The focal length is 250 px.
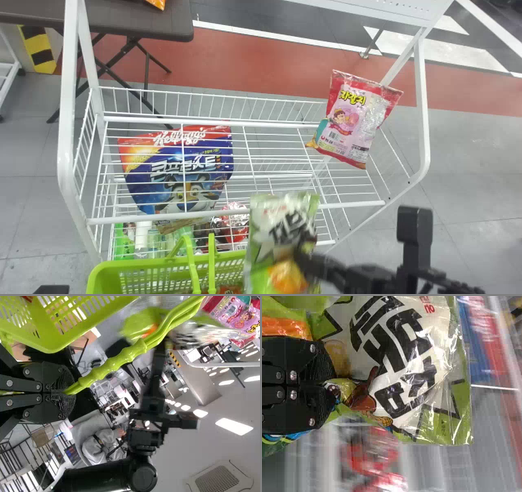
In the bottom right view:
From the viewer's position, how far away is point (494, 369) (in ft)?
1.454

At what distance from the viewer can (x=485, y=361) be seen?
44.5cm

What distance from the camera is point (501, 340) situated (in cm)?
46.4

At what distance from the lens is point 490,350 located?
45.2cm

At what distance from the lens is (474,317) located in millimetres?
461
